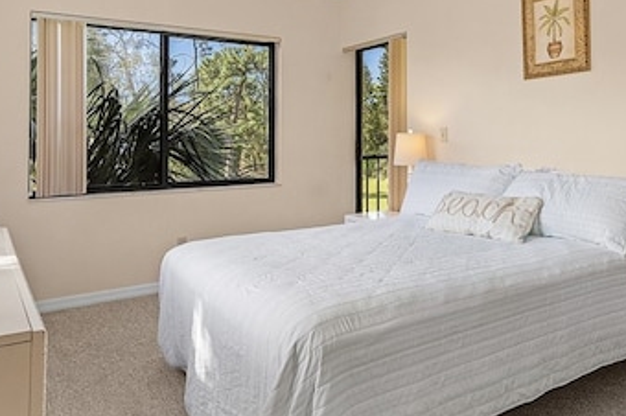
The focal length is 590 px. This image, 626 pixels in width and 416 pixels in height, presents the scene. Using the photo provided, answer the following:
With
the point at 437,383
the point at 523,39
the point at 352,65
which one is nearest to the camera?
the point at 437,383

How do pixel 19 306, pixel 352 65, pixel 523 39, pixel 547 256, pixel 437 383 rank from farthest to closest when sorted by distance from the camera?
pixel 352 65 > pixel 523 39 > pixel 547 256 > pixel 437 383 > pixel 19 306

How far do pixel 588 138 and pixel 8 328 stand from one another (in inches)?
116

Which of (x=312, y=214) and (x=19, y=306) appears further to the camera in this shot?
(x=312, y=214)

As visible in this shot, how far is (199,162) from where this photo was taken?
4.85m

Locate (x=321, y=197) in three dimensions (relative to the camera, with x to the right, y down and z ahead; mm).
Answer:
(94, -103, 5254)

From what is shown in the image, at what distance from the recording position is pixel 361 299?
188 centimetres

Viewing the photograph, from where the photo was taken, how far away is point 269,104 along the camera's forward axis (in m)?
5.04

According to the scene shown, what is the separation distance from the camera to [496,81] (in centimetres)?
372

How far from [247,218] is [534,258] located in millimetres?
2967

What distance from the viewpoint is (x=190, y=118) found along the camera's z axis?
4.78m

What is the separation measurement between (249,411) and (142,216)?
285cm

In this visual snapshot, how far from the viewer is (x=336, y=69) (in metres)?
5.18

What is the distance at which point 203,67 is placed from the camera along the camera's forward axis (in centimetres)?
477

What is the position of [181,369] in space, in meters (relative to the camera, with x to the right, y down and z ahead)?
(-0.60, 0.74, 2.94)

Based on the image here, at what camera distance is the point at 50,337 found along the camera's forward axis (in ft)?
12.0

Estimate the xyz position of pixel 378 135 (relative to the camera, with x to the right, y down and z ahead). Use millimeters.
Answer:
(616, -677, 5322)

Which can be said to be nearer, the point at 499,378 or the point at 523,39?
the point at 499,378

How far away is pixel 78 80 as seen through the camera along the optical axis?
4.27 m

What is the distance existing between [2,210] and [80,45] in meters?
1.21

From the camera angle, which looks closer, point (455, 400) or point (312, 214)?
point (455, 400)

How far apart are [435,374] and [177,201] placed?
10.2ft

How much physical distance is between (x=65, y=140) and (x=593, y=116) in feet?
11.4
